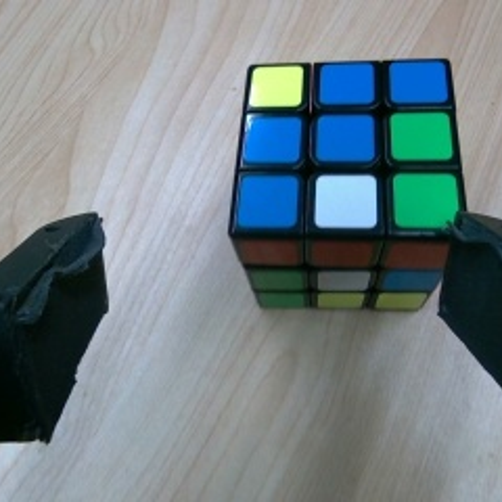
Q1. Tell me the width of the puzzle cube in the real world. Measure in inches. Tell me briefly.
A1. 2.1 inches, roughly.

